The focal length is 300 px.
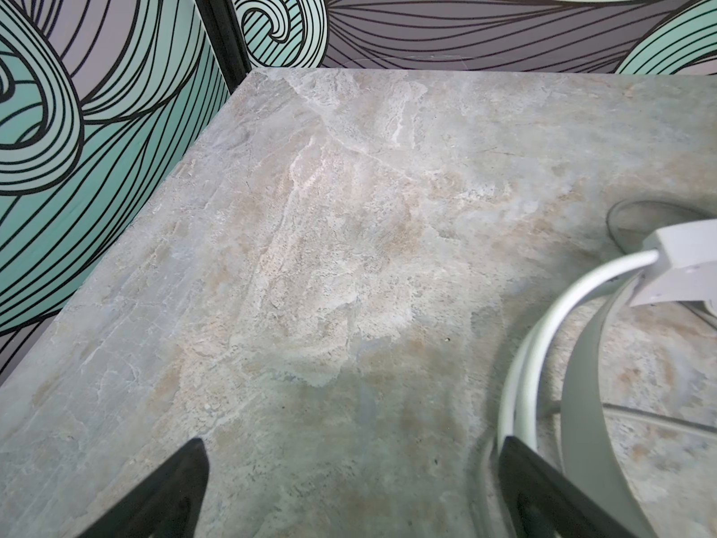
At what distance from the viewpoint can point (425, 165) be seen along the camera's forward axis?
0.260 m

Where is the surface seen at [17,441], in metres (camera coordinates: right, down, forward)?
(-0.184, 0.087, 0.156)

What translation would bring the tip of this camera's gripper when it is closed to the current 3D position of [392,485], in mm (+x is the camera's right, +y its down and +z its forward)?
(18, 39, 43)

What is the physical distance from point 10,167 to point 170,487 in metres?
0.278

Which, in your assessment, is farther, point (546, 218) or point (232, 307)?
point (546, 218)

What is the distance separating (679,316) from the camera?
6.76 inches

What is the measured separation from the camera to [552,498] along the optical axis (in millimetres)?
62

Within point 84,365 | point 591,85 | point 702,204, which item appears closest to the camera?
point 84,365

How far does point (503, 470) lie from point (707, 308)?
6.45 inches

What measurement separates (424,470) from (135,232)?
0.261 meters

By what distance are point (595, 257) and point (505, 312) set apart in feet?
0.246

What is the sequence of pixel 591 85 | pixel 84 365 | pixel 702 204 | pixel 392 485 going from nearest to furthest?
pixel 392 485 → pixel 84 365 → pixel 702 204 → pixel 591 85

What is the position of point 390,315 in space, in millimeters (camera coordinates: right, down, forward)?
(19, 27, 184)

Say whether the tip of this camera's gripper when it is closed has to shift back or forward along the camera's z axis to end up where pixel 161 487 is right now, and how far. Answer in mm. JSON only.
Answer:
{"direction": "back", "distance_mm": 31}

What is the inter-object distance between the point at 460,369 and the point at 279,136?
25.9cm

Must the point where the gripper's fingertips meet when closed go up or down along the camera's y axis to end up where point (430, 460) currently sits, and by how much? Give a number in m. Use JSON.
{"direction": "down", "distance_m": 0.031}

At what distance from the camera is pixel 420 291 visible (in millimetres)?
192

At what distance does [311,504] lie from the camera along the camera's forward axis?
0.439ft

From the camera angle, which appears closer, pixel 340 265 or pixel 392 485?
pixel 392 485

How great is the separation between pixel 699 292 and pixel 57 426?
33.5cm

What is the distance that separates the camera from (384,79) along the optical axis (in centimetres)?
35.0

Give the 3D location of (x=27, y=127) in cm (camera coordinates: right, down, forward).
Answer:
(-24.2, -9.7, 21.7)

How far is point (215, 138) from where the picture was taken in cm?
30.7

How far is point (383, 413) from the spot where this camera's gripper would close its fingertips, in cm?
6.4

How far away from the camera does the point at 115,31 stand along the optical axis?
27.0 centimetres

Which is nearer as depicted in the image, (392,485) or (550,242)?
(392,485)

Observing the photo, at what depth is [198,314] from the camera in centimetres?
19.3
